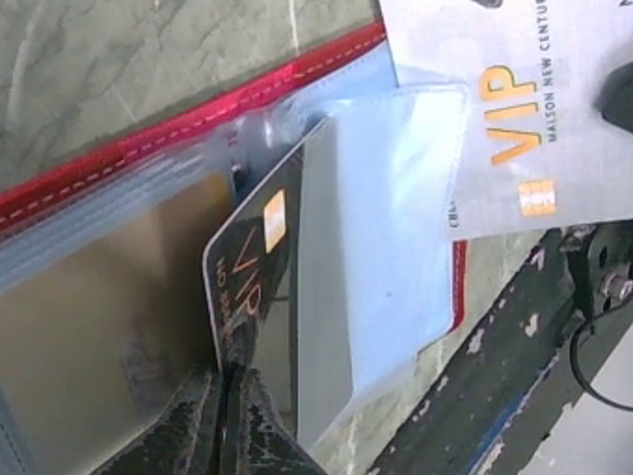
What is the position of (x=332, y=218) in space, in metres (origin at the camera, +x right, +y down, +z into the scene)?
(0.003, -0.004, 0.168)

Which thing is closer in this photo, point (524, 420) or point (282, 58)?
point (282, 58)

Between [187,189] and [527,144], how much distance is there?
8.9 cm

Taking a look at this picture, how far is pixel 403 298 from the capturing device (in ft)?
0.67

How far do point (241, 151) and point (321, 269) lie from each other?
0.118 ft

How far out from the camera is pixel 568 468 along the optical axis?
0.40 meters

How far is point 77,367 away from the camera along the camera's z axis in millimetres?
128

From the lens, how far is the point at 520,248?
0.869ft

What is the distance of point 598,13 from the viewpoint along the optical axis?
0.525 ft

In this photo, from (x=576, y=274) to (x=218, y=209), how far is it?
19.8 cm

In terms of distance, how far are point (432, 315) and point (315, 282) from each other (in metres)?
0.06

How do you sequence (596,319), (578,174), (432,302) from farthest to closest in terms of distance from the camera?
(596,319)
(432,302)
(578,174)

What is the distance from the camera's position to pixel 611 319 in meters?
0.34

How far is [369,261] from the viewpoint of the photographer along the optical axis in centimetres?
18.6

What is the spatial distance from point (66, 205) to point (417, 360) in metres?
0.14

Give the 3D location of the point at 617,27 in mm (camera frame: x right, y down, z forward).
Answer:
(63, -44, 161)

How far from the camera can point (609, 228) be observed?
11.49 inches

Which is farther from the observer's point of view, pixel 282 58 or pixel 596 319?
pixel 596 319

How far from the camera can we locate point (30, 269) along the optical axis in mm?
115

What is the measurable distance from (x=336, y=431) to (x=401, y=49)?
0.11 m

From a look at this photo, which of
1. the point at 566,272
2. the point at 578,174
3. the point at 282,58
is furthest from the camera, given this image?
the point at 566,272

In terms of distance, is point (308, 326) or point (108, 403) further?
point (308, 326)

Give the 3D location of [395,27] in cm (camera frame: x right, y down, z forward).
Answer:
(1.8, -4.7, 17.1)
